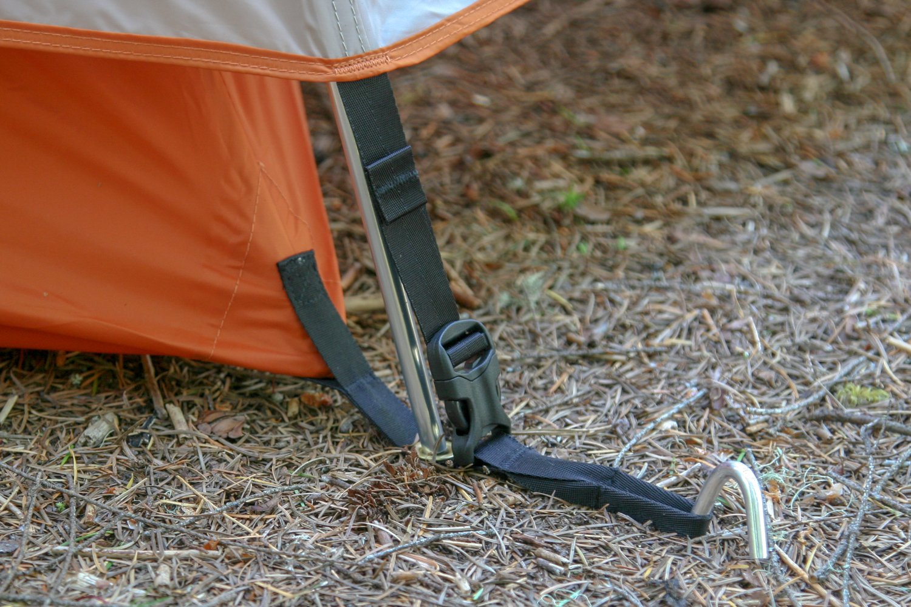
the aluminum hook stake at (748, 502) z distance from camera: 19.9 inches
distance camera to the black buckle at (467, 385): 21.8 inches
the surface at (116, 145) depth value: 21.9 inches
